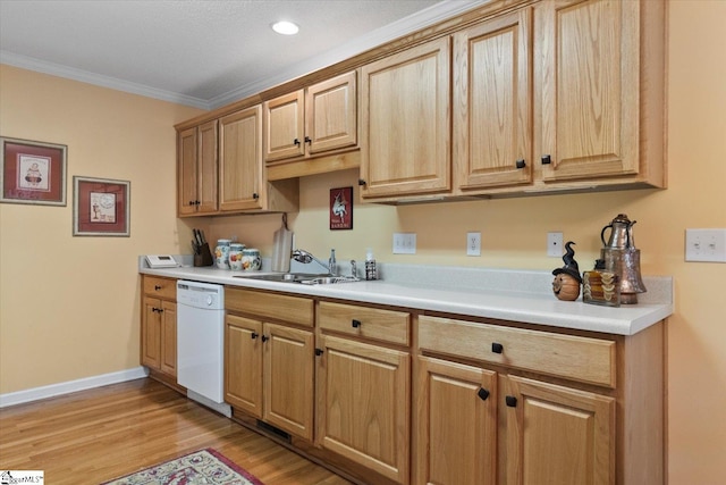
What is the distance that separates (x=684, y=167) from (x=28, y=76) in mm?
3943

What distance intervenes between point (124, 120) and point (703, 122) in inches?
148

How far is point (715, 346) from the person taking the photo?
5.29ft

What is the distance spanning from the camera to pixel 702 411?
1630 mm

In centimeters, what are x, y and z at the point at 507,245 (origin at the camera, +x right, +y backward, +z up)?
(69, -214, -2)

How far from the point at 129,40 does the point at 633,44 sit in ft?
9.08

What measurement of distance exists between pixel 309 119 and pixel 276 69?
35.5 inches

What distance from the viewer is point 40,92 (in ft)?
10.5

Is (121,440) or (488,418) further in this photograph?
(121,440)

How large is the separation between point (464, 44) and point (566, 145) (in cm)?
66

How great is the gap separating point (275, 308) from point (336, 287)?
0.41m

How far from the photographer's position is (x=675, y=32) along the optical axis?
5.56 ft

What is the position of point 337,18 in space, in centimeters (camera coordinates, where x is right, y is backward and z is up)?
(-15, -255, 127)

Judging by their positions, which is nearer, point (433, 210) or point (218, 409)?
point (433, 210)

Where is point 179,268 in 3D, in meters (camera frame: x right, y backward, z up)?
(-1.50, -3.67, -0.21)

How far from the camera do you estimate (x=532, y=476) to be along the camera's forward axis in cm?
145

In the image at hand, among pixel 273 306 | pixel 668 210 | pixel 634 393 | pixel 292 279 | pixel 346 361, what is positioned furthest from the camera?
pixel 292 279

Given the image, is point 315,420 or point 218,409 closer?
point 315,420

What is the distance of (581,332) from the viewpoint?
4.46 ft

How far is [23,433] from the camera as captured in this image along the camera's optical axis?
2.62m

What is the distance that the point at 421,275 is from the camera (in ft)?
7.98

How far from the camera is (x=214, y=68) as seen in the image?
328cm

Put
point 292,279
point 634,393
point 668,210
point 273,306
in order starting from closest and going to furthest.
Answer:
1. point 634,393
2. point 668,210
3. point 273,306
4. point 292,279
